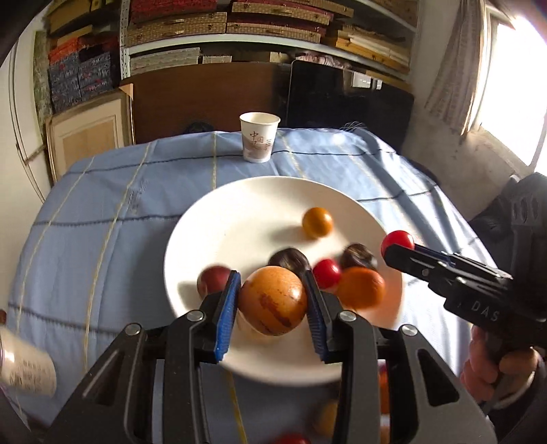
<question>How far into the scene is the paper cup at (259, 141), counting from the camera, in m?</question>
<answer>0.352</answer>
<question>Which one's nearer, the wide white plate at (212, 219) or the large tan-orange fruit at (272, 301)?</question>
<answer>large tan-orange fruit</answer>
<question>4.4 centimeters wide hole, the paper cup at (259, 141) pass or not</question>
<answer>Nope.</answer>
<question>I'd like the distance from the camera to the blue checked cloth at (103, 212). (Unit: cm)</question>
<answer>25.7</answer>
